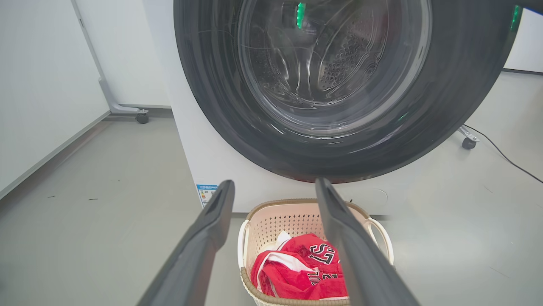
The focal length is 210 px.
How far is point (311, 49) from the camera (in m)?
0.387
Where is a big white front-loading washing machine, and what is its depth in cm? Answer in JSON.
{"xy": [323, 87], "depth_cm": 42.4}
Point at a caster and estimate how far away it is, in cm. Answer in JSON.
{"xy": [142, 118], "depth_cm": 101.8}
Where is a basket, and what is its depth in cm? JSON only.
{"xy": [291, 216], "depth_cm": 50.7}
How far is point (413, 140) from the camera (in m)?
0.347
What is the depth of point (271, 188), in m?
0.539
